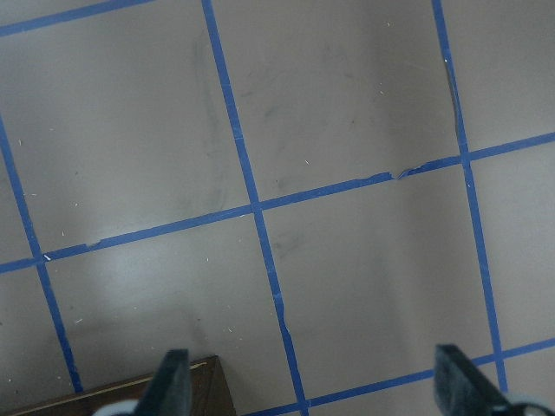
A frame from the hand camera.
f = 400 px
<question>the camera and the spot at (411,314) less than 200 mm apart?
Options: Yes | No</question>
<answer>No</answer>
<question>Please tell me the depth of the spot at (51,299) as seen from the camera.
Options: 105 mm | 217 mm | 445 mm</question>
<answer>445 mm</answer>
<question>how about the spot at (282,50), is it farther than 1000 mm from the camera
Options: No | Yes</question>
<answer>No</answer>
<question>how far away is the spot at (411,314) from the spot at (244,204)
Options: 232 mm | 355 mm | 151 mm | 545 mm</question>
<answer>232 mm</answer>
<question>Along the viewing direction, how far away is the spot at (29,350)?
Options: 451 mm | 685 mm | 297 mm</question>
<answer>451 mm</answer>
